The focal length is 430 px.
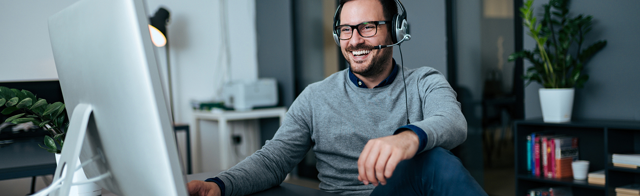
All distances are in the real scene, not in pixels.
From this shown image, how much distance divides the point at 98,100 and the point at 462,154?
2496 millimetres

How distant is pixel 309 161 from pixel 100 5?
11.1ft

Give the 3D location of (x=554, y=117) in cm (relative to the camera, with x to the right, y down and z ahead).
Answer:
(115, 10, 209)

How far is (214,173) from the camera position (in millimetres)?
1049

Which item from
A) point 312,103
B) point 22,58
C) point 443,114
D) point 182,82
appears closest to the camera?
point 443,114

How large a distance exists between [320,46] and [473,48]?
4.70 feet

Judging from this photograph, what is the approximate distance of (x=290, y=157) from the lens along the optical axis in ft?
3.81

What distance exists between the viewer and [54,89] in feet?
5.24

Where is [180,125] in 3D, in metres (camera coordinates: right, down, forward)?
(-1.02, 0.20, 3.10)

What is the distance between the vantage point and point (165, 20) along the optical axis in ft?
11.1

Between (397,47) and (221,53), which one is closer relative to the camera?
(397,47)

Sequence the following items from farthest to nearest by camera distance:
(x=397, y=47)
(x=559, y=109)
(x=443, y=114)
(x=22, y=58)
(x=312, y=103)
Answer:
(x=22, y=58)
(x=397, y=47)
(x=559, y=109)
(x=312, y=103)
(x=443, y=114)

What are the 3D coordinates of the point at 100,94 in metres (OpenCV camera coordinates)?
(-0.29, -0.01, 0.56)

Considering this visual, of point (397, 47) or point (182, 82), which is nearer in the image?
point (397, 47)

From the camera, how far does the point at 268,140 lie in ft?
3.89

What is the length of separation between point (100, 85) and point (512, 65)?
248 cm

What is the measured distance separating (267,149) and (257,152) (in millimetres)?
42

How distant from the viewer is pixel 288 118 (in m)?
1.25

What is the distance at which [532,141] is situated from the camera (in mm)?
2195

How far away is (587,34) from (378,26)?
149 cm

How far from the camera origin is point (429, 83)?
115cm

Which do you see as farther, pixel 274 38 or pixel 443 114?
pixel 274 38

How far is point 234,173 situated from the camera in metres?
0.96
